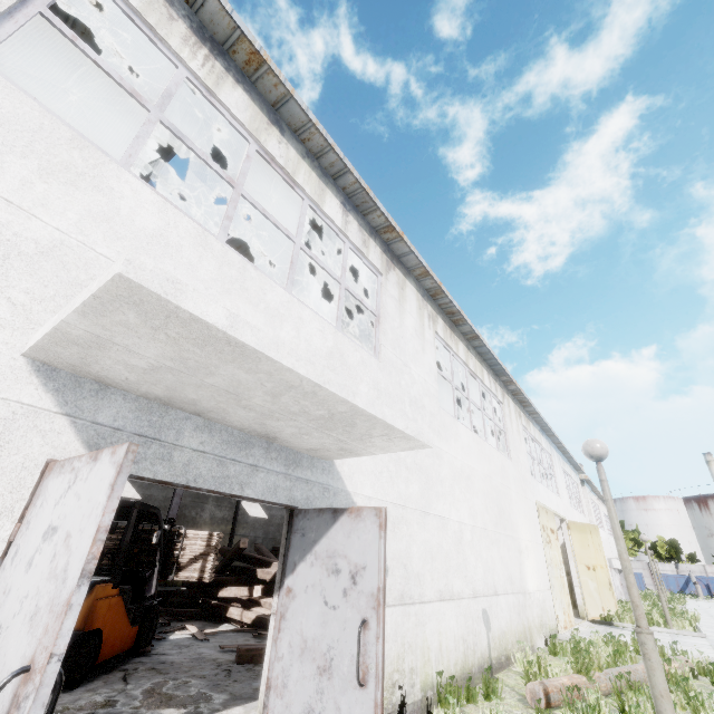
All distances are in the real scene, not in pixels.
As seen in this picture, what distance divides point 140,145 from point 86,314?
2677mm

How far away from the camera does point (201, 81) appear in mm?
4555

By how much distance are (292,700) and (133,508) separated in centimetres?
440

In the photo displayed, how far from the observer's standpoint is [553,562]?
42.3ft

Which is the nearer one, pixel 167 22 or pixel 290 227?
pixel 167 22

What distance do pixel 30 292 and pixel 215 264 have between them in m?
1.70

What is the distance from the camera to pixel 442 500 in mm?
7016

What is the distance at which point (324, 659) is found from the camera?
3.06 metres

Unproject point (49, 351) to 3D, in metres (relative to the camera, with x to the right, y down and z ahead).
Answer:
(-2.03, -0.03, 2.36)

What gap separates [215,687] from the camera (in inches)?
201

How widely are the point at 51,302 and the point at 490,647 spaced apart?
9.06m

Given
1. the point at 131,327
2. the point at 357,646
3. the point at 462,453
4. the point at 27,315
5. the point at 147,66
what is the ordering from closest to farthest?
the point at 131,327, the point at 27,315, the point at 357,646, the point at 147,66, the point at 462,453

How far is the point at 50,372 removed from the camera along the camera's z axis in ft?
8.33

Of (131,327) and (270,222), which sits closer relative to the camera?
(131,327)

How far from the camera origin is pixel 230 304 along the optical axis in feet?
13.1

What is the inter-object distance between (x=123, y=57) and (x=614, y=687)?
1209 cm

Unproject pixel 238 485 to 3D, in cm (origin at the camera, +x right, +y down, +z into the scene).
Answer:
(-117, 127, 351)

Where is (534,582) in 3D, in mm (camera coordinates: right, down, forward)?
(5265, 6684, 10562)

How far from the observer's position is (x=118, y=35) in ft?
16.7

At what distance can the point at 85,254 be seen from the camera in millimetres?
2914

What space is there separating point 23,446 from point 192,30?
5.32 meters

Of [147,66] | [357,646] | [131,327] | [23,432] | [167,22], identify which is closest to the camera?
[131,327]

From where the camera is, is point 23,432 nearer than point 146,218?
Yes
